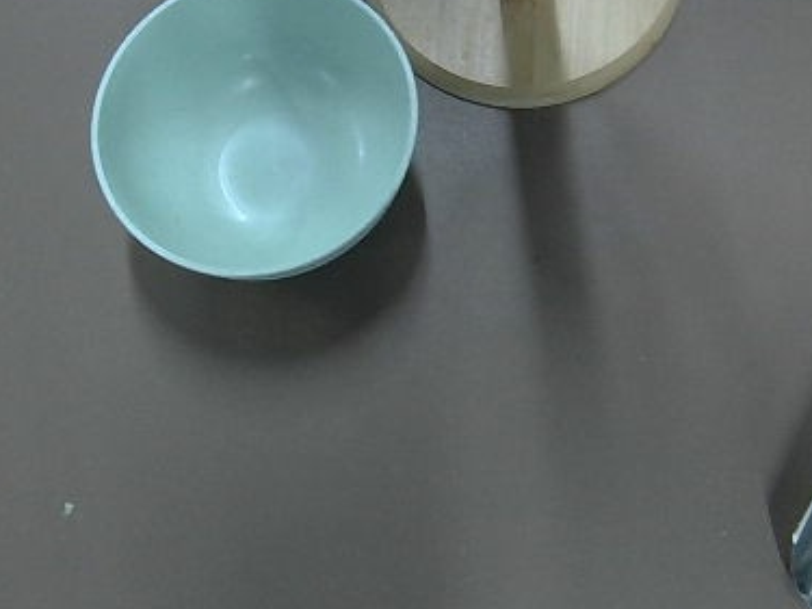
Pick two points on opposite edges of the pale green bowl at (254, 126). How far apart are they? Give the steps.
Physical size ≈ 13.4 cm
Opposite edges: (92, 125), (416, 125)
Size in the image = 416 - 92 = 324 px
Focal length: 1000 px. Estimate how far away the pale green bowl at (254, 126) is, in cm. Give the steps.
Depth = focal length · physical size / size in the image = 1000 · 13.4 / 324 = 41.4 cm
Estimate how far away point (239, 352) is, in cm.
44.1
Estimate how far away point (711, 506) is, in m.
0.410
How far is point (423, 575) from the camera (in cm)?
41.2
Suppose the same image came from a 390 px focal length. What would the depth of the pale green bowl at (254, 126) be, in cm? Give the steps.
Depth = focal length · physical size / size in the image = 390 · 13.4 / 324 = 16.1 cm
